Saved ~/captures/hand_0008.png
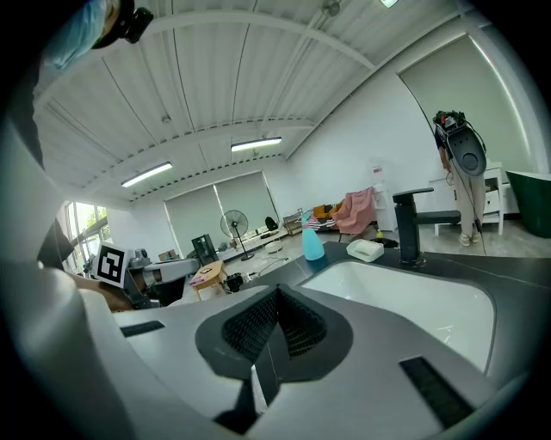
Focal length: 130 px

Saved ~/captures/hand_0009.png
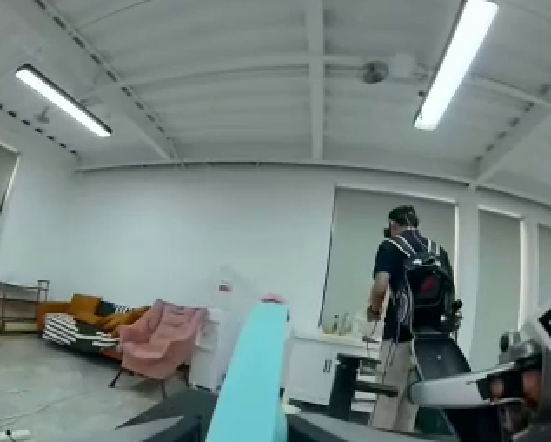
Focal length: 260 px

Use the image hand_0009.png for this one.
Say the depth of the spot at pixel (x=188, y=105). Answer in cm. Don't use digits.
two hundred seventy-seven centimetres
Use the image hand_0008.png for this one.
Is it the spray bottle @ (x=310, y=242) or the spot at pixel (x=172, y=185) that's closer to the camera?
the spray bottle @ (x=310, y=242)
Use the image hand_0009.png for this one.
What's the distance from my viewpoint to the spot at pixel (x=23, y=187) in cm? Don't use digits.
two hundred ninety-three centimetres
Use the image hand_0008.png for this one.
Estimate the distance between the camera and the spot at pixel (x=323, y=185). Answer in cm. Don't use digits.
three hundred fifty-seven centimetres
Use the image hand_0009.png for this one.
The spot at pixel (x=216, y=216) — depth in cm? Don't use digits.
three hundred thirty-three centimetres
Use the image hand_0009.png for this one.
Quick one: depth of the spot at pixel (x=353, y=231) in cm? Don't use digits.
three hundred twelve centimetres
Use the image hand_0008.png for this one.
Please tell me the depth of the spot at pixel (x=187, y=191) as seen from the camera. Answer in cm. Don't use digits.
three hundred sixty-four centimetres
